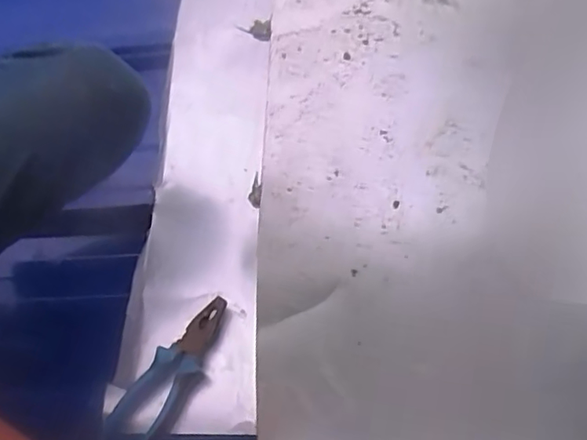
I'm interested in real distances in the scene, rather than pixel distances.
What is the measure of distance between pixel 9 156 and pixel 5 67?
80mm

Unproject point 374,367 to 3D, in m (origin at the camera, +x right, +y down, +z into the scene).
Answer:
(0.047, 0.086, 0.319)

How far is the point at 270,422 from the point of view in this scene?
0.337 meters

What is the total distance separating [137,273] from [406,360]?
420 millimetres

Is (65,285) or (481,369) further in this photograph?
(65,285)

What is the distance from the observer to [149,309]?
629 millimetres

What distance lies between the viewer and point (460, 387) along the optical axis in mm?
318

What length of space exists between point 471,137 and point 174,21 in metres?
0.593

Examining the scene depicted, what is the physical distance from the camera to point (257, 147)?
70.5 centimetres

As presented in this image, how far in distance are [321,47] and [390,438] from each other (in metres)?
0.231

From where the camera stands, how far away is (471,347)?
31.3 centimetres

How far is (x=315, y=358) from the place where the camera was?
1.049ft

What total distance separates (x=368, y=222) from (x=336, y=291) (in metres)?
0.042

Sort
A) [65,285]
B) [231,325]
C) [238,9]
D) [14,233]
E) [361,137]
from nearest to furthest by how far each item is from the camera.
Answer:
[361,137]
[14,233]
[231,325]
[65,285]
[238,9]

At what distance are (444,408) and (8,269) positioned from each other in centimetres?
56.9

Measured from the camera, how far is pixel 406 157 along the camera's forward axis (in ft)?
1.011

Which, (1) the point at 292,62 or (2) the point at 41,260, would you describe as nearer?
(1) the point at 292,62

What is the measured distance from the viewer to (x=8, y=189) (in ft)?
1.536

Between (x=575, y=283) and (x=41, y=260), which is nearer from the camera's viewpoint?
(x=575, y=283)

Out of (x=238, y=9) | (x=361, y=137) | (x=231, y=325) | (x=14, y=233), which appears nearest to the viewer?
(x=361, y=137)

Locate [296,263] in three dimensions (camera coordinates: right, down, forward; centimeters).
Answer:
(0.2, 2.5, 30.4)

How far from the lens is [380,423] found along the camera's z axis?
0.332m

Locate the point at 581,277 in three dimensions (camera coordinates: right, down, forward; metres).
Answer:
(0.159, 0.032, 0.309)
